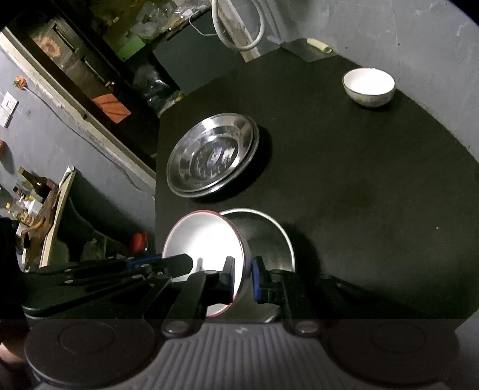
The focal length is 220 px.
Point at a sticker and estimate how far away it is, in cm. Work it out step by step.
Location: (213, 156)
Opposite edges: (207, 168), (221, 145)
Span in the image = √((221 − 207)² + (168 − 145)²) = 27 px
Actual span ≈ 4.6 cm
Distance = focal length × actual span ÷ span in the image = 220 × 4.6 ÷ 27 = 37.5 cm
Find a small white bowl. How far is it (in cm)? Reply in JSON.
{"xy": [369, 87], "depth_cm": 26.7}
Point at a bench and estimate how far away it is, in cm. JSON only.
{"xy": [359, 180], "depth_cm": 23.8}
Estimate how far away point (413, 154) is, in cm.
21.6
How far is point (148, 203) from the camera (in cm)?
119.1
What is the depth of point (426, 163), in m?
0.20
